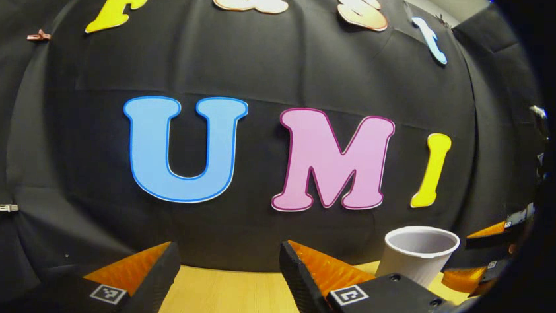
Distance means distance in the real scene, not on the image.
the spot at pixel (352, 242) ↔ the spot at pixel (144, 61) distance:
90 cm
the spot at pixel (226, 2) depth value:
49 cm
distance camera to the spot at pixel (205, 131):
51 cm
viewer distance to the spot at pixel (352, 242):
62 cm
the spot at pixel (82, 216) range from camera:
48 cm
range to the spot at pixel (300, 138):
55 cm
